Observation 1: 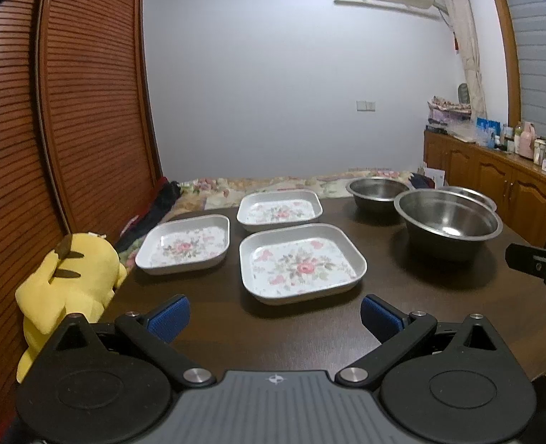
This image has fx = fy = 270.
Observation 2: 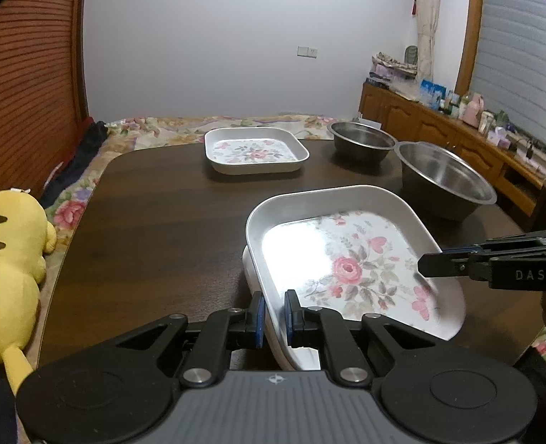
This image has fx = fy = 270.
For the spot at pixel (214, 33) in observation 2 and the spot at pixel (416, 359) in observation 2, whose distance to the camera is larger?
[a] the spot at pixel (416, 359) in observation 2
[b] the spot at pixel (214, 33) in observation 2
b
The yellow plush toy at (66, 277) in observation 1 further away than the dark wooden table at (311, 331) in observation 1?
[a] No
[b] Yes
b
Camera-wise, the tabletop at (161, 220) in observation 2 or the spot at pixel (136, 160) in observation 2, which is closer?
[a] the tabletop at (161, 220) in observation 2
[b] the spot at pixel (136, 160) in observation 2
a
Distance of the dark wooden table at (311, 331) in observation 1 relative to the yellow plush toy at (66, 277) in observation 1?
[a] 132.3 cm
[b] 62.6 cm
b
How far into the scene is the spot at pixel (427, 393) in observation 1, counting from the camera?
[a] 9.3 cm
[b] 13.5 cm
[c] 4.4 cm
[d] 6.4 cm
c
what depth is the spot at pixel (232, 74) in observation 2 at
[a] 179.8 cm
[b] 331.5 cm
a
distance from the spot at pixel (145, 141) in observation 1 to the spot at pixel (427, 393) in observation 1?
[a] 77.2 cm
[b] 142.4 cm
b
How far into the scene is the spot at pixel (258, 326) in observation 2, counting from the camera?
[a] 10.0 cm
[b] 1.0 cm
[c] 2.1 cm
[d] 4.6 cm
a
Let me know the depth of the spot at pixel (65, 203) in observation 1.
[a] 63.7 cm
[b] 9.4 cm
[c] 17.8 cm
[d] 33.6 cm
a
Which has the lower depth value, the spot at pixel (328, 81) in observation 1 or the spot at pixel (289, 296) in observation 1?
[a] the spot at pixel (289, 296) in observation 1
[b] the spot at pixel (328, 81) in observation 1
a
